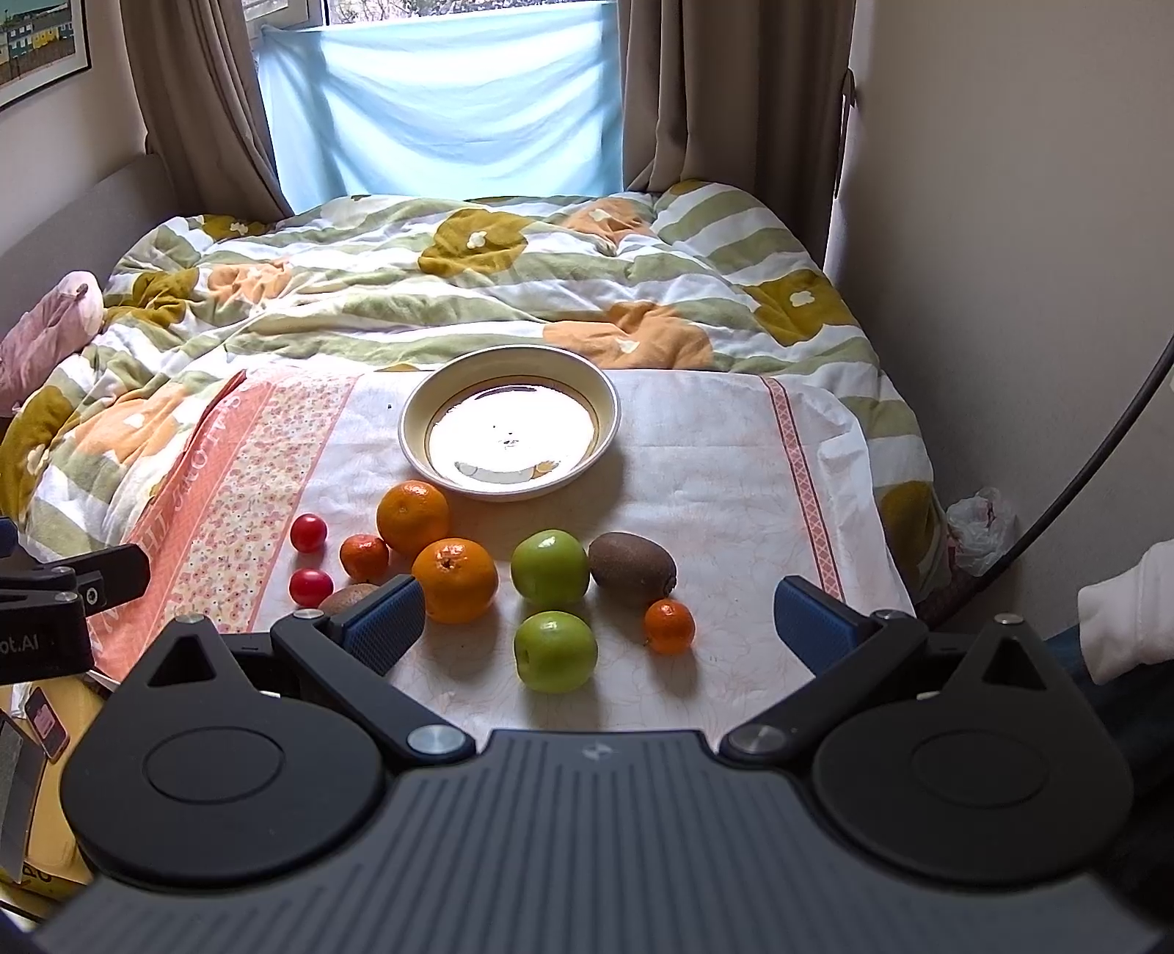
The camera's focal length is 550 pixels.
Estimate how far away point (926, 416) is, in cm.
102.4
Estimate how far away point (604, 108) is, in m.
1.43
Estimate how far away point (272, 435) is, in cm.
52.1
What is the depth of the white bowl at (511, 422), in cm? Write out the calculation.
Actual size ~ 20.2 cm
Edges: (399, 423), (618, 423)
Size in pixels = 618 - 399 = 219 px
Depth = focal length * actual size / size in pixels = 550 * 20.2 / 219 = 50.7 cm
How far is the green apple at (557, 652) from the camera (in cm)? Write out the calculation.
Actual size ~ 5.2 cm
Edges: (514, 652), (597, 652)
Size in pixels = 597 - 514 = 83 px
Depth = focal length * actual size / size in pixels = 550 * 5.2 / 83 = 34.5 cm
